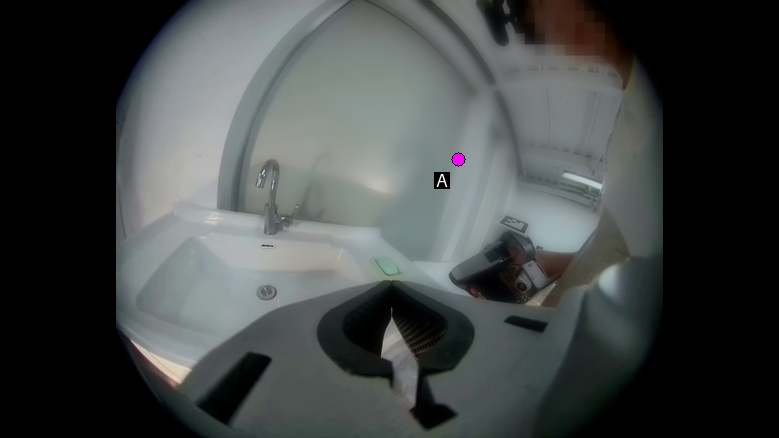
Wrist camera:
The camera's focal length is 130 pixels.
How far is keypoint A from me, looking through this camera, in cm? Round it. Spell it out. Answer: one hundred fifteen centimetres
